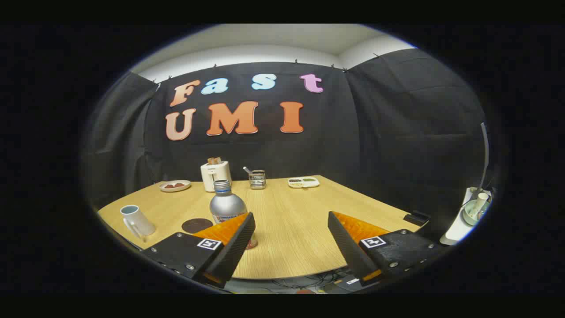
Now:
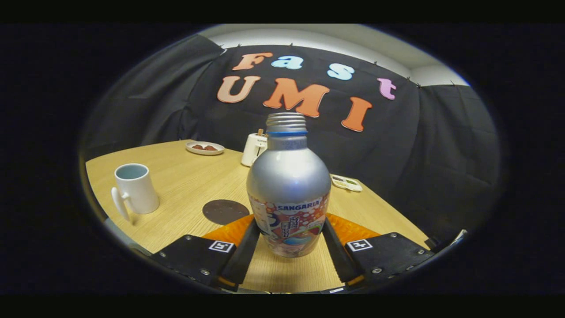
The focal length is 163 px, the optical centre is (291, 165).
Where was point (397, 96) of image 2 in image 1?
[324, 87]
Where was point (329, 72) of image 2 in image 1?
[253, 85]
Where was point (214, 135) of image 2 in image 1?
[179, 172]
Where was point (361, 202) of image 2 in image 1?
[317, 195]
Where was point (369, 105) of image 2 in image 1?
[299, 105]
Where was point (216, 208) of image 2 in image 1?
[190, 224]
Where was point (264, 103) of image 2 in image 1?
[207, 133]
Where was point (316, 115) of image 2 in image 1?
[254, 130]
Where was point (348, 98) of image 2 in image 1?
[277, 105]
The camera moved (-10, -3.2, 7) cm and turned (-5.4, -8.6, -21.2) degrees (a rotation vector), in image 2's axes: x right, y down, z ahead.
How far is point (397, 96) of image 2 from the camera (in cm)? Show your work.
Same point in image 1: (324, 87)
Lens distortion: too large to triangulate
Depth ≈ 75.4 cm
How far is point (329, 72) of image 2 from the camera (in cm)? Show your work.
Same point in image 1: (253, 85)
Lens distortion: too large to triangulate
Depth ≈ 75.8 cm
